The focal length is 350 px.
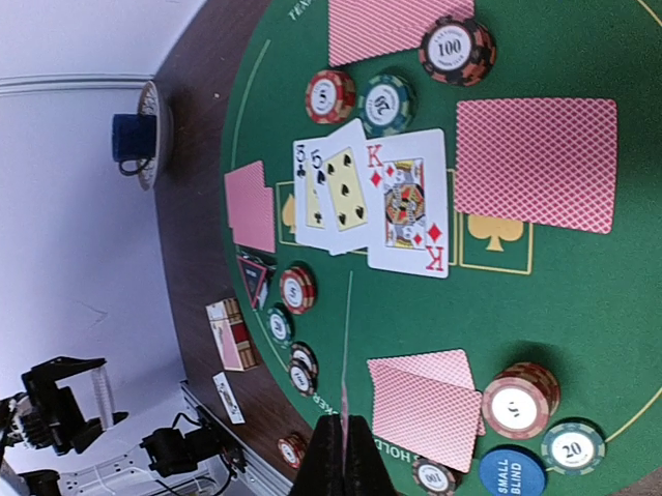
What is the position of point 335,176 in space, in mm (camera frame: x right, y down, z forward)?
(3, -53, 259)

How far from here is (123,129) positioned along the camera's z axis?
51.5 centimetres

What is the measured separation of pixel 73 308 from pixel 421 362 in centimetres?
72.6

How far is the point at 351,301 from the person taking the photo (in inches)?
10.50

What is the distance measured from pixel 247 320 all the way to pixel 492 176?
328 millimetres

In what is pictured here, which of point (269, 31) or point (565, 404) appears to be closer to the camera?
point (565, 404)

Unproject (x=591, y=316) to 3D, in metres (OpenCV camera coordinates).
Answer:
(0.128, 0.034, 0.138)

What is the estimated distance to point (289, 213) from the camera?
1.014 feet

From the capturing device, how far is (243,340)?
416mm

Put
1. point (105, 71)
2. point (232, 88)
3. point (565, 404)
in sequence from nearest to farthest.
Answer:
point (565, 404) < point (232, 88) < point (105, 71)

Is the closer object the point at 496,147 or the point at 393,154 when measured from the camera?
the point at 496,147

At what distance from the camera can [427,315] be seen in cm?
21.6

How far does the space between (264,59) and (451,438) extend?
1.185 feet

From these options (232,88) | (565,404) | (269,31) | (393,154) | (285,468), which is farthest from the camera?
(285,468)

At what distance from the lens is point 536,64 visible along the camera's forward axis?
13.8 centimetres

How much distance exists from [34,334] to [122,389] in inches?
9.51

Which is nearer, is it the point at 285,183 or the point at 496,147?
the point at 496,147

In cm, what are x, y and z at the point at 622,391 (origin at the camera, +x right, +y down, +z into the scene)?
(14.7, 7.4, 12.5)

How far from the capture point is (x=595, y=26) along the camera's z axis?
11.0 centimetres

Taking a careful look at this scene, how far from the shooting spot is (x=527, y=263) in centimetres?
16.2

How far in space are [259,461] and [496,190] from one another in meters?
0.531

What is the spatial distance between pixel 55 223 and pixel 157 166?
1.015 feet

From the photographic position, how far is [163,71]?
0.574 metres
